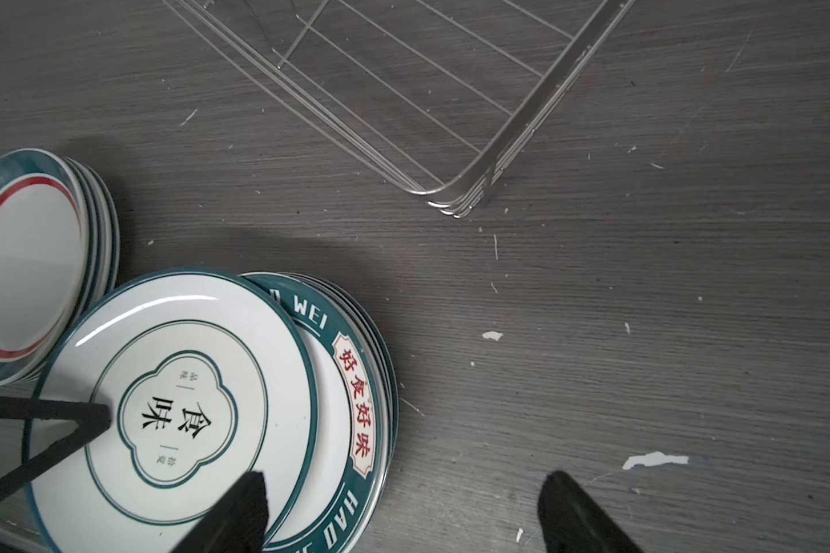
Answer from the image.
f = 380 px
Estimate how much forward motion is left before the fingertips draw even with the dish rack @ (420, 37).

Approx. 28.9cm

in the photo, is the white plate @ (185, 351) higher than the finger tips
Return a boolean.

True

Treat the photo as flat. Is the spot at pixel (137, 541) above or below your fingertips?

Below

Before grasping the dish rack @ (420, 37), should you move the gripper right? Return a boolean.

True

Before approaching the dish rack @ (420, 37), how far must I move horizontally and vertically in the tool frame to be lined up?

1.5cm right, then 10.5cm up

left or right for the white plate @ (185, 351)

Left

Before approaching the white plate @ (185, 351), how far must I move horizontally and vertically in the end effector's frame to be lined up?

14.4cm left, then 7.2cm down

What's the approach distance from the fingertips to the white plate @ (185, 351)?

Approx. 14.5cm

